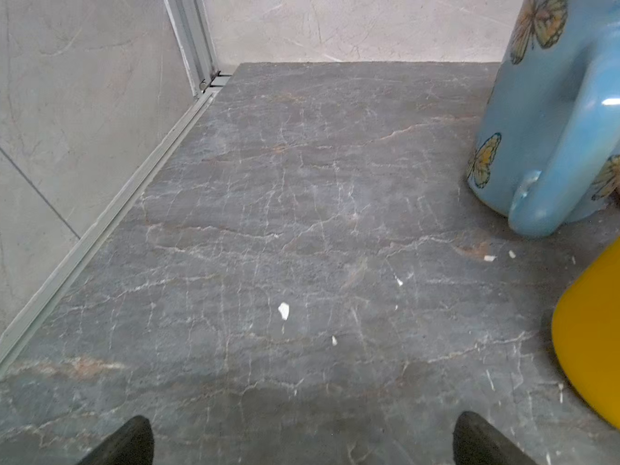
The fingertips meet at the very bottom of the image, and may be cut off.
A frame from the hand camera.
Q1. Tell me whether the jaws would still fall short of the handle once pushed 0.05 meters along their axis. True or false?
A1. True

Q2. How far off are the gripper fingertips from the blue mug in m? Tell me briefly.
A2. 0.165 meters.

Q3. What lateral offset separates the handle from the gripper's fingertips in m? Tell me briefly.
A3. Around 0.110 meters right.

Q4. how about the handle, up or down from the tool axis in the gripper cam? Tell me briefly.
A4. Move the hand up.

